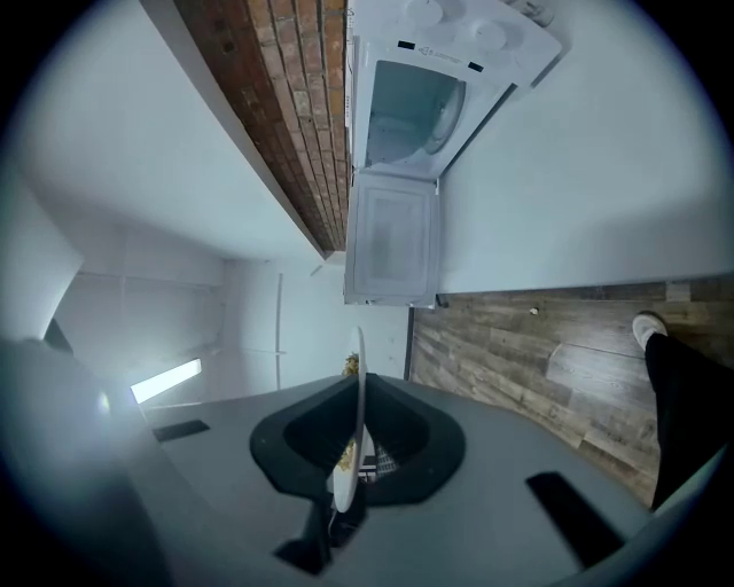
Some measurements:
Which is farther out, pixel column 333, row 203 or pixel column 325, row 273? Pixel column 325, row 273
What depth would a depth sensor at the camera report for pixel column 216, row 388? 7.5 ft
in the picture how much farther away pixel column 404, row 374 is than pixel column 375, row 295 7.0 ft
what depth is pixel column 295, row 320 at 8.3 ft
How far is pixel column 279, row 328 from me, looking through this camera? 8.2 ft
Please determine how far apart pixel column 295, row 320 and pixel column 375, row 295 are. 7.9 ft
